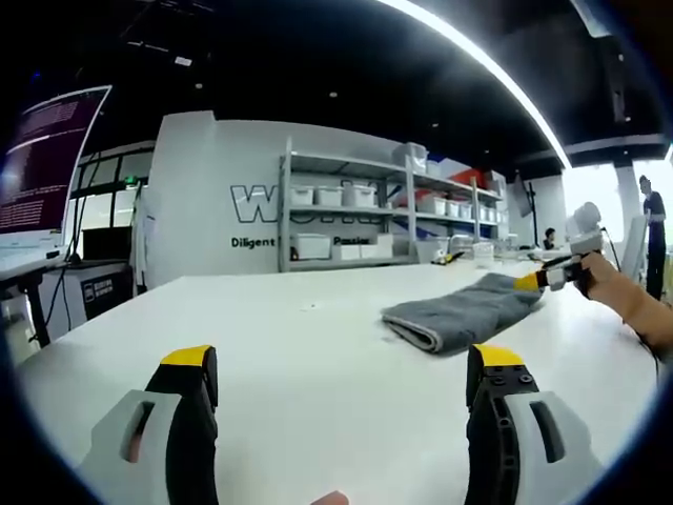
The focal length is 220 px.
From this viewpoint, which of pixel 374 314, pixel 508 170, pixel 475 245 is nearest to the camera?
pixel 374 314

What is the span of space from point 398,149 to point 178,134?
3.008 m

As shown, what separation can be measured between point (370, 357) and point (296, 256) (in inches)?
86.76

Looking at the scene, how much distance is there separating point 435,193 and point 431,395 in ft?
12.968

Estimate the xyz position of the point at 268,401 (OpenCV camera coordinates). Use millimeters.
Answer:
(-62, 129, 153)

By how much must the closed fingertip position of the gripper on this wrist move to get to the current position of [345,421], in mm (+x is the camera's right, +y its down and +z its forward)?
(6, 78, 8)

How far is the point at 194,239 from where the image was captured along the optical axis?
85.89 inches

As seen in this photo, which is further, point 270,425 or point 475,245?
point 475,245

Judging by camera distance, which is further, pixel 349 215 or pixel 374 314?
pixel 349 215

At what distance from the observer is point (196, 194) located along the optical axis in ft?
7.095

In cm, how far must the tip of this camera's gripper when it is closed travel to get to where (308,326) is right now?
23.5

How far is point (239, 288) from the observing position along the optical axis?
63.3 cm

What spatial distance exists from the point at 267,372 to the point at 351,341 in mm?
127

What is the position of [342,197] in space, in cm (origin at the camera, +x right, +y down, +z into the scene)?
(2.0, -61.4, 249.5)

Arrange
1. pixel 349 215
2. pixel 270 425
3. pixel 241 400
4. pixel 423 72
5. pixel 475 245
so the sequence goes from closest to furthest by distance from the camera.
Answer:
pixel 270 425 → pixel 241 400 → pixel 475 245 → pixel 423 72 → pixel 349 215

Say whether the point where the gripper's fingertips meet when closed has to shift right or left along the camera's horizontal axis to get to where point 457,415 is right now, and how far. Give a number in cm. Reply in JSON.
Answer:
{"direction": "right", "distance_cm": 9.4}

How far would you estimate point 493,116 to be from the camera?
222.7cm

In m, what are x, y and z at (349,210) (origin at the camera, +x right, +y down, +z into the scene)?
(0.099, -0.435, 2.390)

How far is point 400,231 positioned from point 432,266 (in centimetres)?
218.5

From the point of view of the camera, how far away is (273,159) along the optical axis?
259.8 cm

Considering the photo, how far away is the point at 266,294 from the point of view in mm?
575

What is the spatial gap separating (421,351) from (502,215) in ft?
15.819

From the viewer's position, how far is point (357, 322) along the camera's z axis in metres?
0.363

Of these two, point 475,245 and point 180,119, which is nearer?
point 475,245

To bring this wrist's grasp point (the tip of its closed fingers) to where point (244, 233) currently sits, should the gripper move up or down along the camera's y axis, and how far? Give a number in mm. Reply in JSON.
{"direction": "up", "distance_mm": 266}

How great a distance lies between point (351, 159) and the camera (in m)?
2.361

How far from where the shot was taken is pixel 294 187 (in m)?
2.230
